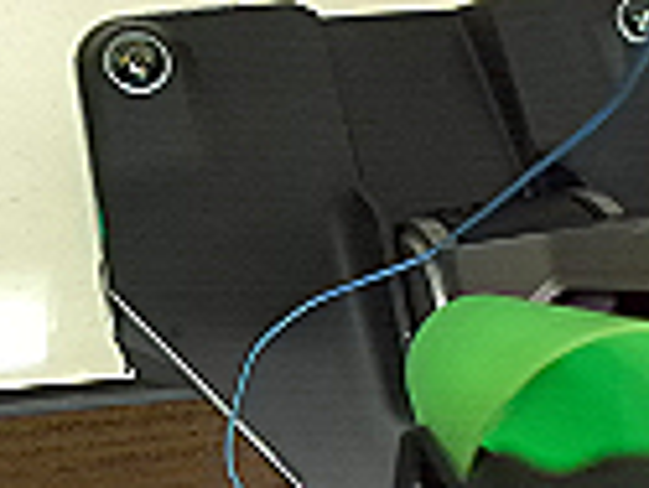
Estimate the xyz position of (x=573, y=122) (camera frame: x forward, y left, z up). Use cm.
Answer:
(48.9, -26.6, 13.0)

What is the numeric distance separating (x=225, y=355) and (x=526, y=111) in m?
0.382

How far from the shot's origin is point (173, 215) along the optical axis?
400mm

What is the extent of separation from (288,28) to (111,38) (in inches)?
6.09

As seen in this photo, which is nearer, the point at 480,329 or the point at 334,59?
the point at 480,329

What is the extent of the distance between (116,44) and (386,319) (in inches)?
12.90

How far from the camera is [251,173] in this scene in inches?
16.25

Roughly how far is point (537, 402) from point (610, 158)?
1.287ft

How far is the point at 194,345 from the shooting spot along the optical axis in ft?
1.239

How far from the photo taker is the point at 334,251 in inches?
15.82

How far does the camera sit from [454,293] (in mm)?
316

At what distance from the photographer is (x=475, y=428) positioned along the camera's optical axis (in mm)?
126

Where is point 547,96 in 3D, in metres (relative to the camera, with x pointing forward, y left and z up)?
(0.490, -0.238, 0.158)

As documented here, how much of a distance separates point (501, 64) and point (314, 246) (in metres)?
0.292

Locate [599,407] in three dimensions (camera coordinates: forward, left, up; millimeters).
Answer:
(181, -109, -65)

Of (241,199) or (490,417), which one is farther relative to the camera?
(241,199)

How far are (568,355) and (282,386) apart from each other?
23.3 centimetres

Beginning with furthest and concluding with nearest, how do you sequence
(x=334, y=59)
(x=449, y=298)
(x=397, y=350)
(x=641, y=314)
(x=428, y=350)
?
1. (x=334, y=59)
2. (x=397, y=350)
3. (x=449, y=298)
4. (x=641, y=314)
5. (x=428, y=350)

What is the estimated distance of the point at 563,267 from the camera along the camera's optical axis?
24.3cm

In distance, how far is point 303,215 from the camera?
407mm

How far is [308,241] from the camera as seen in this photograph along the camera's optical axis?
40.2cm

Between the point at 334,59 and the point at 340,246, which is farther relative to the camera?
the point at 334,59

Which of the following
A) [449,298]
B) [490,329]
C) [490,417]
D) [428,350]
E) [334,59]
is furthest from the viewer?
[334,59]
